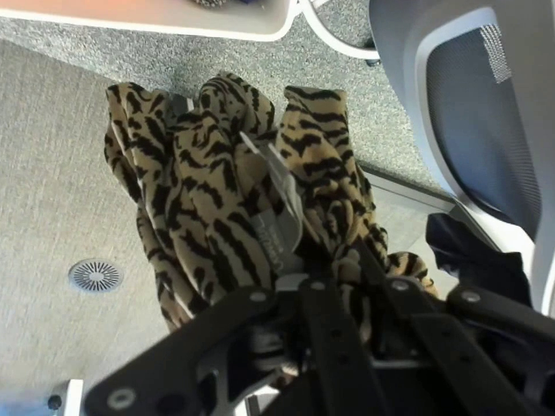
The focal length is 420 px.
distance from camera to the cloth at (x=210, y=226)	15.7 cm
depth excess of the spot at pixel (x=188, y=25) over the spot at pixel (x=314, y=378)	36.6 cm
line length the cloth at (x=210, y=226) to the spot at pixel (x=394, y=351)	7.6 cm
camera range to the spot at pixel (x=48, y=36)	115.3 cm
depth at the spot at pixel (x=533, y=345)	10.7 cm
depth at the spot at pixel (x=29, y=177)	140.4 cm
